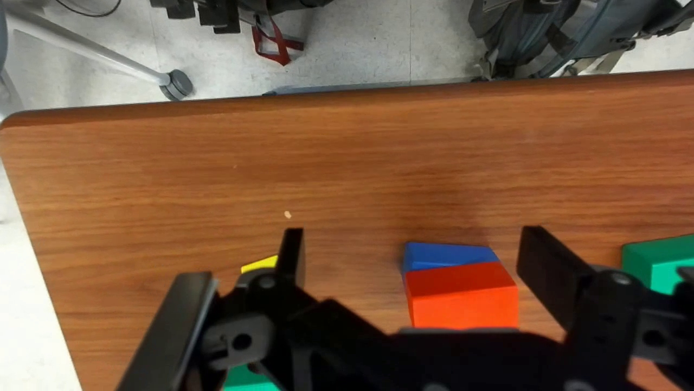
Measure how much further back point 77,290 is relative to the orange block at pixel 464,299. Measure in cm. 6.9 cm
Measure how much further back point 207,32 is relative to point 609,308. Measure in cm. 90.1 cm
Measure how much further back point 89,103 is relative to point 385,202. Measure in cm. 75.8 cm
